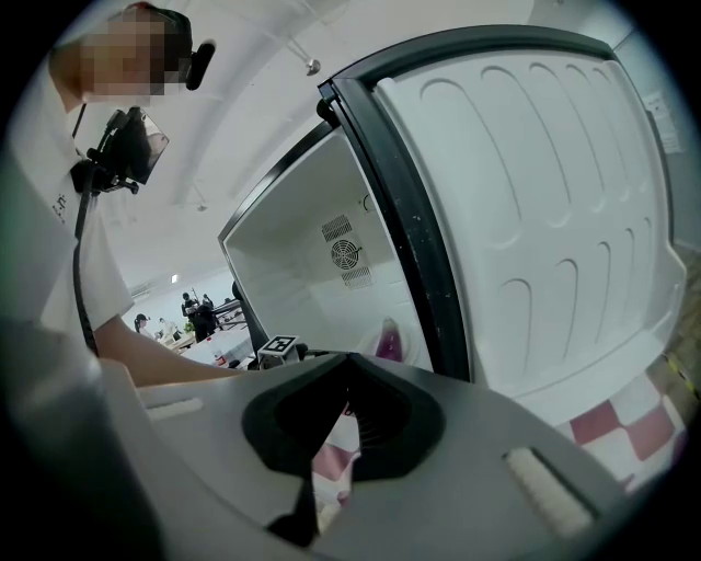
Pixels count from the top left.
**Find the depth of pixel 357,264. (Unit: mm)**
453 mm from the camera.

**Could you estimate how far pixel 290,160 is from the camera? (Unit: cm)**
Close to 21 cm.

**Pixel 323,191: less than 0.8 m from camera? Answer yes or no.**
Yes.

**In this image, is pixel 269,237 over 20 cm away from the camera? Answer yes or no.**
Yes.

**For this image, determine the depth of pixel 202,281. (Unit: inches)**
139 in or so.

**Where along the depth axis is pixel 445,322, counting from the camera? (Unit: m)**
About 0.13 m.

